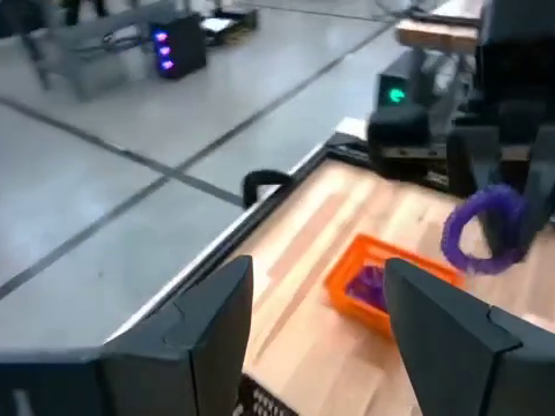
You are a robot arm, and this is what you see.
<question>is the orange basket at (370, 252) farther than 41 in from the gripper fingertips, measured straight-line?</question>
<answer>no</answer>
<question>right or left: the purple spring keychain at (498, 198) position relative to gripper in the photo?</question>
<answer>right</answer>
<question>Would the black basket at (261, 398) remain out of reach after the fingertips travel 6 in straight toward it?</question>
<answer>yes</answer>
<question>Can you tell whether the purple spring keychain at (498, 198) is farther from the camera or closer to it than the black basket at (261, 398)?</question>
<answer>closer</answer>
<question>Tell me whether the black basket at (261, 398) needs to go down or up in the image to reach the purple spring keychain at (498, 198).</question>
<answer>up</answer>
